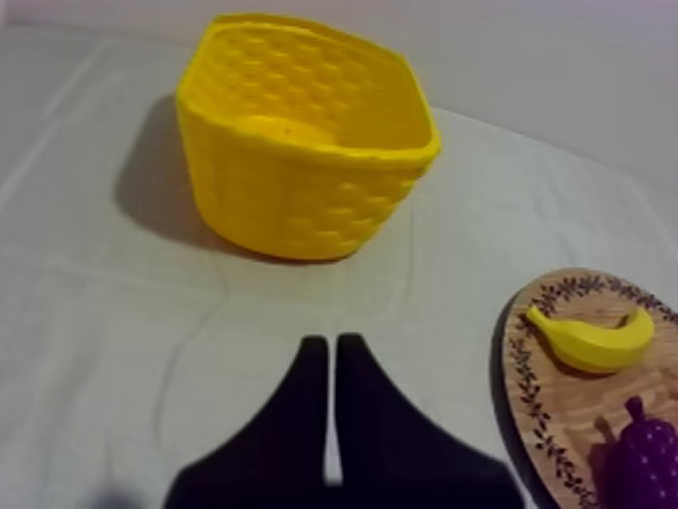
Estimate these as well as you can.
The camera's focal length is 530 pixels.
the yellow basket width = 6.9 inches.
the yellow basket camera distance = 13.4 inches.
